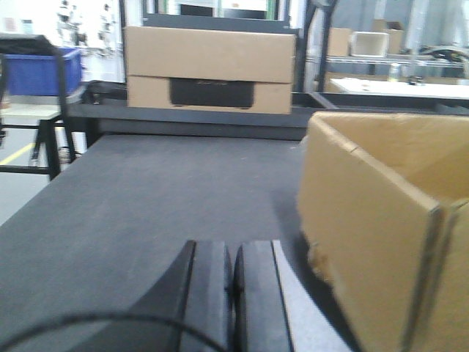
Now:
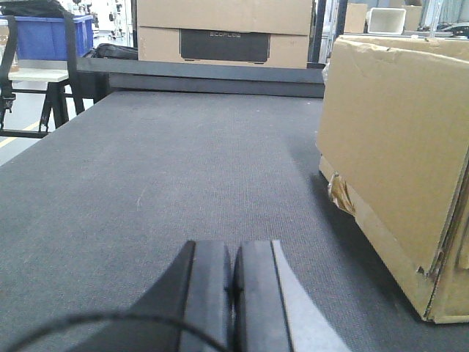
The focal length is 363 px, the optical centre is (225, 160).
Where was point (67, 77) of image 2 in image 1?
[58, 113]
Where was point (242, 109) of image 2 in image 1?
[230, 156]
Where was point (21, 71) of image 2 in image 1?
[12, 107]
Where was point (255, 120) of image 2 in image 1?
[241, 170]
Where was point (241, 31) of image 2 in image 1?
[227, 80]
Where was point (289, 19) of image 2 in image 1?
[274, 68]
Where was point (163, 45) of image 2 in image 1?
[153, 92]
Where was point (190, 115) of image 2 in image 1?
[179, 164]
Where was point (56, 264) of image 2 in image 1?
out of view
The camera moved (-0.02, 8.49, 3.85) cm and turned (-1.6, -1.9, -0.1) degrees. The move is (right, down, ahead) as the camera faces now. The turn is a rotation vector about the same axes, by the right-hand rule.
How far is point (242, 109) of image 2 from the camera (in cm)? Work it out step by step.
In image 1: (230, 156)
Lens distortion: small
Without the rotation = (230, 156) rotated by (1.6, 1.9, 0.1) degrees = (242, 146)
Shift in y = 146 - 109 = 37 px
Pixels from centre = 146 - 160 = -14 px
Depth = (focal length * move down - pixels from centre * move ahead) / shift = (363 * 8.49 - (-14) * 3.85) / 37 = (3081.87 - (-53.9)) / 37 = 3135.77 / 37 = 84.8 cm
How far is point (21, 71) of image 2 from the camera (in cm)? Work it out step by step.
In image 1: (12, 107)
Lens distortion: small
Without the rotation = (12, 107) rotated by (1.6, 1.9, 0.1) degrees = (27, 97)
Shift in y = 97 - 71 = 26 px
Pixels from centre = 97 - 160 = -63 px
Depth = (focal length * move down - pixels from centre * move ahead) / shift = (363 * 8.49 - (-63) * 3.85) / 26 = (3081.87 - (-242.55)) / 26 = 3324.42 / 26 = 127.9 cm
